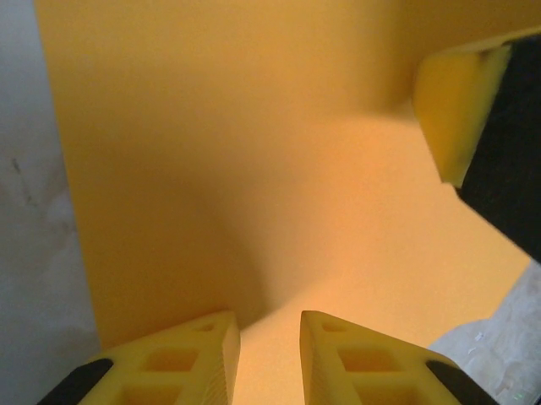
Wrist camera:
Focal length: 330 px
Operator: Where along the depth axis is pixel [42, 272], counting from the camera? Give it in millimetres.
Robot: approx. 64 millimetres
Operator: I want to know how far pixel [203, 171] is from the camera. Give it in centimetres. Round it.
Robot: approx. 8 centimetres
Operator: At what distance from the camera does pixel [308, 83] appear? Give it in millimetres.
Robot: approx. 90 millimetres
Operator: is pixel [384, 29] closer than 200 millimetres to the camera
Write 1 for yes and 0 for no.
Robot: 1
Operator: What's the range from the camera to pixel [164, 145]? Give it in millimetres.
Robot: approx. 73 millimetres
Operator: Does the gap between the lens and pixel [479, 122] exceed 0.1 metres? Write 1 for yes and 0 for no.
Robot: 0
